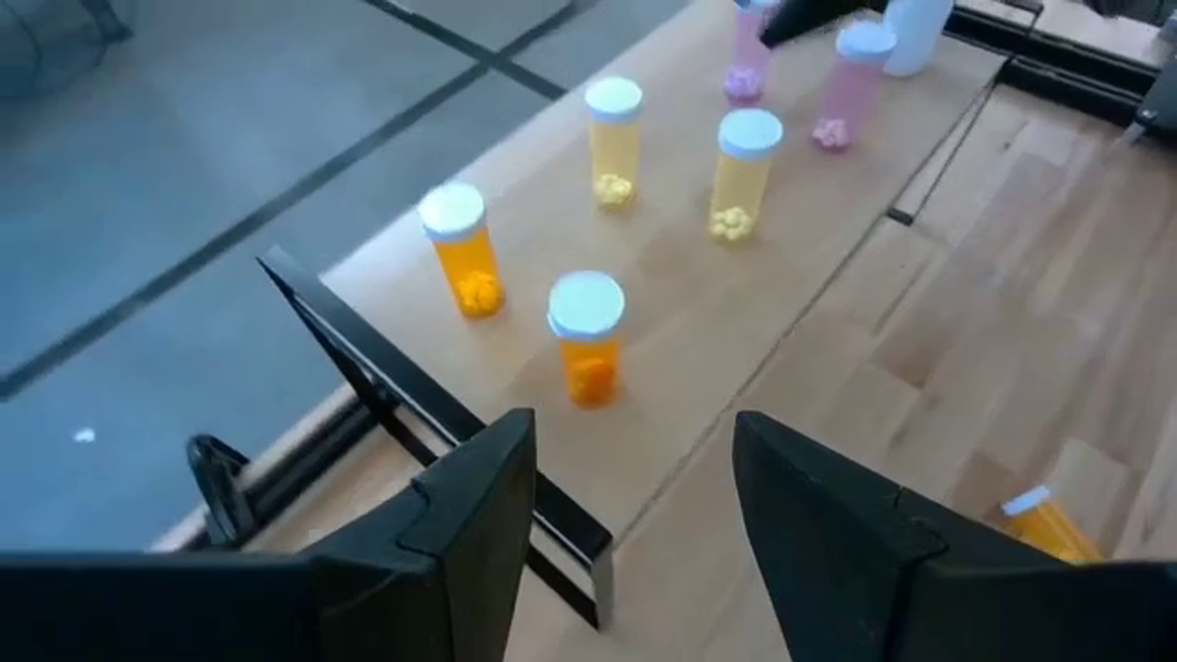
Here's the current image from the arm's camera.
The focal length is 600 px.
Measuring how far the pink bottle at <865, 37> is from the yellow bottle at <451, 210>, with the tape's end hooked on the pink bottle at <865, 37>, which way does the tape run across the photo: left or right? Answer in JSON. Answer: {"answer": "left"}
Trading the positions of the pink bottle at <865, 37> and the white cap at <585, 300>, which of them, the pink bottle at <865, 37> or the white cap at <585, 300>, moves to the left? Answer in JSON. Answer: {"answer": "the pink bottle"}
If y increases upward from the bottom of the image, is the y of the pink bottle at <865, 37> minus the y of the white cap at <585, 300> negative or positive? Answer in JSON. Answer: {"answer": "positive"}
